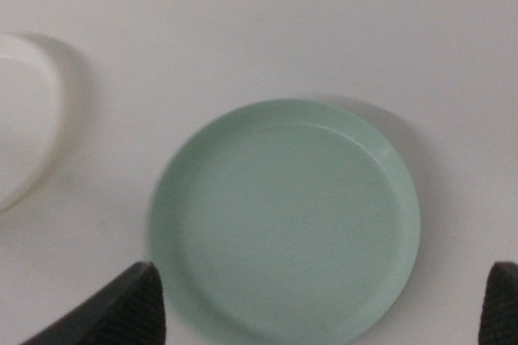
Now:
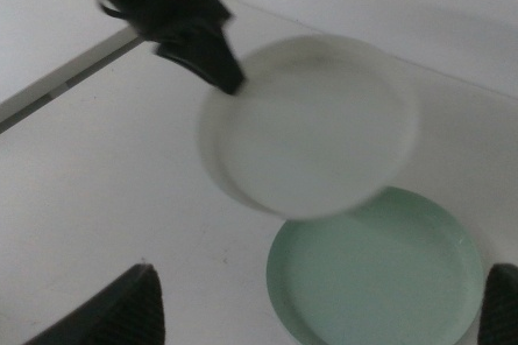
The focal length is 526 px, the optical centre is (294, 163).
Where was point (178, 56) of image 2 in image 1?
moved
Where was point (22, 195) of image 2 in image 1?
out of view
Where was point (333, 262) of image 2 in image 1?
[239, 212]
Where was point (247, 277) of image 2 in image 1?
[135, 246]
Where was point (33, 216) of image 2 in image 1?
out of view
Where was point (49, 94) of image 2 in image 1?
out of view
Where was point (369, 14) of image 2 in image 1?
out of view
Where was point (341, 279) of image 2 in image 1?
[250, 233]
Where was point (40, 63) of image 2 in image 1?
out of view
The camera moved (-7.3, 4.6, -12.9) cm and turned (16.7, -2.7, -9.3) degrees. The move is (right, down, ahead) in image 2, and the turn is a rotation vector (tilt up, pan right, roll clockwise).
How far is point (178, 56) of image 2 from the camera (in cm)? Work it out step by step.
In image 1: it moved, so can't triangulate
Depth ≈ 42.6 cm
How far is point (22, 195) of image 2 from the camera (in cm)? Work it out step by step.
In image 1: out of view, so can't triangulate
Depth ≈ 60.4 cm
